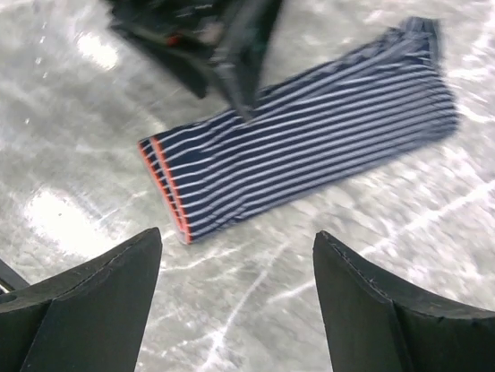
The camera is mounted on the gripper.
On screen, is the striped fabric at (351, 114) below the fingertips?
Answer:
Nope.
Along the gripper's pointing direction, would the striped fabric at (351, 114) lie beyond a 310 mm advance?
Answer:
Nope.
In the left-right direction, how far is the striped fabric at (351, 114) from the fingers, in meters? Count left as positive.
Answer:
-0.087
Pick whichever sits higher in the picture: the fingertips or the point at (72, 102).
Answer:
The point at (72, 102).
